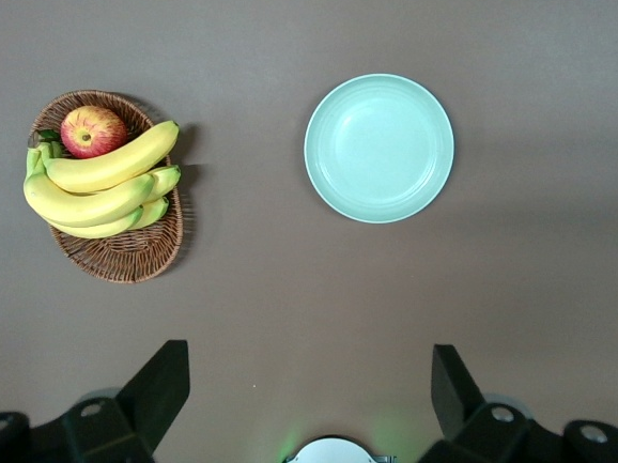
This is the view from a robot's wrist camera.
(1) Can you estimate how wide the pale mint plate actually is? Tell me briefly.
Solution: About 20.0 cm across.
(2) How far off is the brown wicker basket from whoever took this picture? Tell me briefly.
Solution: About 63.1 cm.
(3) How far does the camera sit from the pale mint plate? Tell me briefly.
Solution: Roughly 57.1 cm.
